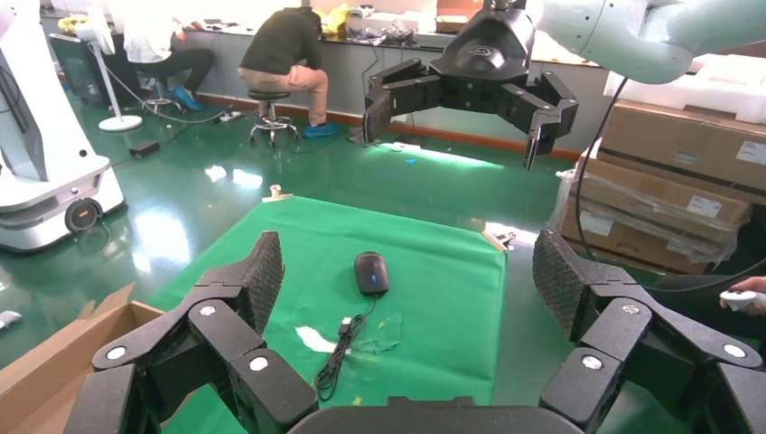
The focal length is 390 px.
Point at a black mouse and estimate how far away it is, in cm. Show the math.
Location: (371, 273)
Opposite edges: (356, 276), (387, 271)
Size in the image = √((387 − 356)² + (276 − 271)²) = 31 px
Physical size ≈ 6.1 cm
Distance = focal length × physical size ÷ size in the image = 390 × 6.1 ÷ 31 = 76.7 cm
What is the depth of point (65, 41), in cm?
423.1
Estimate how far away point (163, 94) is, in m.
4.602
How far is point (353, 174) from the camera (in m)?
3.365
